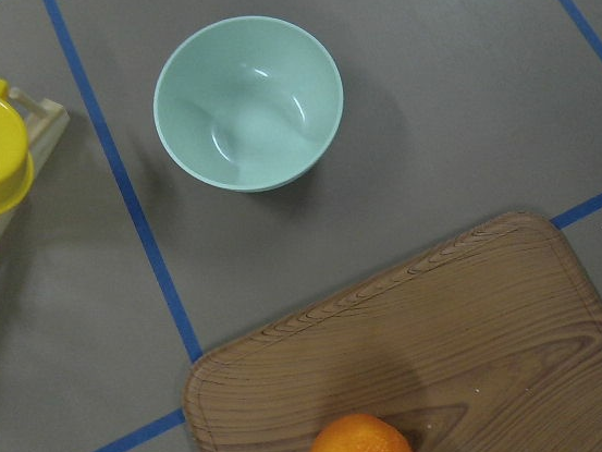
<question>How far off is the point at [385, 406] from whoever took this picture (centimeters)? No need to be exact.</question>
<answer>35</answer>
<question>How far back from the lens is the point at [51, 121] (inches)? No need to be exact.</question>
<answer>16</answer>
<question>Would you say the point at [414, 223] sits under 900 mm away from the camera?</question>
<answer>Yes</answer>
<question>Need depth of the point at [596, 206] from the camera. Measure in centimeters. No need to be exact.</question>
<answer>38</answer>
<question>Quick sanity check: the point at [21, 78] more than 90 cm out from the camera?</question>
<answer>No</answer>
